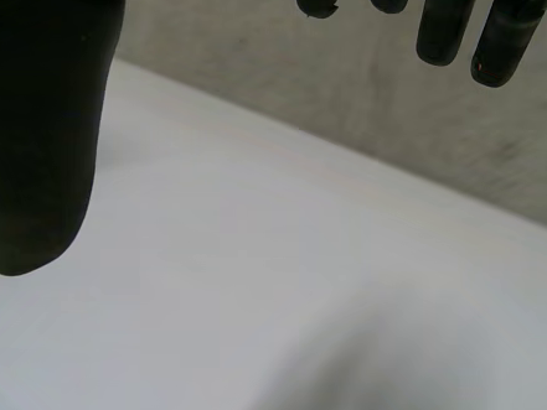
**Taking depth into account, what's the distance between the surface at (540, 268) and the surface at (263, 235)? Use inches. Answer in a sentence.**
Taking depth into account, the surface at (540, 268) and the surface at (263, 235) are 11.5 in apart.

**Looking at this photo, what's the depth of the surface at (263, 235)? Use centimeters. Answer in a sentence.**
The surface at (263, 235) appears at a camera distance of 46.1 cm.

